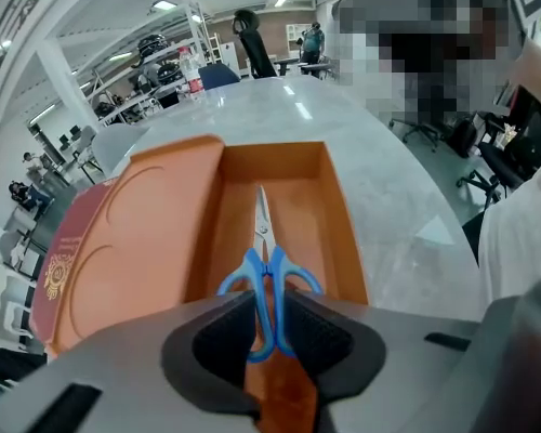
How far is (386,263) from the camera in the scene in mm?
137

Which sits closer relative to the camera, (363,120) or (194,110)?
(363,120)

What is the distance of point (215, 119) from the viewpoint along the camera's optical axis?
394 mm

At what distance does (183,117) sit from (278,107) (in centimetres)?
33.5

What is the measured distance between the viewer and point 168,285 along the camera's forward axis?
97 millimetres

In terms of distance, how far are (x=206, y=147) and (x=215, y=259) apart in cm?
12.8

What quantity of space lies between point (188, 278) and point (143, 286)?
38mm

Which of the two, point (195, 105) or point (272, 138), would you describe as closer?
point (272, 138)

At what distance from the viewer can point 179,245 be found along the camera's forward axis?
4.44 inches

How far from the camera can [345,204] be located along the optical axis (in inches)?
4.58

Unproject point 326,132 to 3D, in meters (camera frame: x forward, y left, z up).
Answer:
(0.277, -0.105, 0.157)

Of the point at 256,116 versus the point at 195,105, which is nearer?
the point at 256,116

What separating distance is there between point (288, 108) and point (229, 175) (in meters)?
0.288

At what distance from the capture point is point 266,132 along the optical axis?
1.004 ft

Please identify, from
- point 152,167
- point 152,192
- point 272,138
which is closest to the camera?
point 152,192

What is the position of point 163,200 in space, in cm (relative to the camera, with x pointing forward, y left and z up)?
(13.9, 10.1, 1.4)

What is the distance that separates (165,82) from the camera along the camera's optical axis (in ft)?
4.853

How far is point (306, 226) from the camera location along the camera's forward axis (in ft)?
0.552

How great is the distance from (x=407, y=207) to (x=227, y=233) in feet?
0.708

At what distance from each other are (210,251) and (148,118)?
3186mm

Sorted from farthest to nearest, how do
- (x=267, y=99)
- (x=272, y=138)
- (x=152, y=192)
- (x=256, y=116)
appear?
1. (x=267, y=99)
2. (x=256, y=116)
3. (x=272, y=138)
4. (x=152, y=192)

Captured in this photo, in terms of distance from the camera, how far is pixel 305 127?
0.299m

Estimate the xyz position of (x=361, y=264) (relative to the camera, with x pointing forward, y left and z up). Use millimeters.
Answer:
(92, -57, -30)
